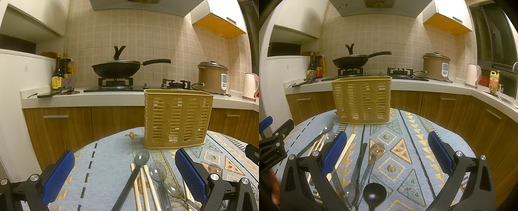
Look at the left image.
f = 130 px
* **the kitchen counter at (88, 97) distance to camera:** 0.498 metres
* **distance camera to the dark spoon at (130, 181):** 0.201 metres
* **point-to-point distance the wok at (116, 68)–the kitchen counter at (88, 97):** 0.272 metres
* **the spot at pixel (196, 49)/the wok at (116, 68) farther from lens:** the spot at pixel (196, 49)
